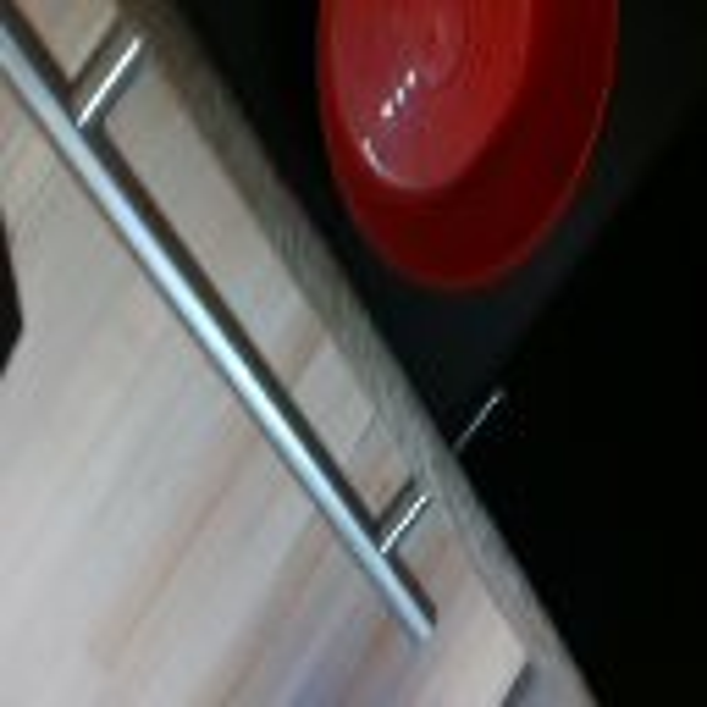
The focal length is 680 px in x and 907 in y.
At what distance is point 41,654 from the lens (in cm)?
47.5

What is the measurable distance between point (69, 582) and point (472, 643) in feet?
1.051

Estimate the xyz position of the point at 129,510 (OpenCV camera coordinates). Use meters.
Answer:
(-0.155, 0.082, 0.474)

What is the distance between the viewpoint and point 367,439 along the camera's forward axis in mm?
514

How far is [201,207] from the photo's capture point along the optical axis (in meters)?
0.449

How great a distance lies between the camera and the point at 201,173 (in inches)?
17.53

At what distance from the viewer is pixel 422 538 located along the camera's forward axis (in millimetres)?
544

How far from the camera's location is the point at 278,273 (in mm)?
472

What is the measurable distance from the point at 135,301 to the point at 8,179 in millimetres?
91

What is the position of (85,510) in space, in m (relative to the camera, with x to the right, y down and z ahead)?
(-0.182, 0.081, 0.465)

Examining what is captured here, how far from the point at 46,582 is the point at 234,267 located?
0.204m

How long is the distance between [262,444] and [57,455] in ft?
0.441

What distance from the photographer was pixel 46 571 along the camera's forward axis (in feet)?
1.525

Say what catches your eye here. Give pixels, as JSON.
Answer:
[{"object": "silver bar handle", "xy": [245, 345]}, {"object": "orange-red bowl", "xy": [466, 124]}]

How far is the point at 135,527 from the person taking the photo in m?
0.477
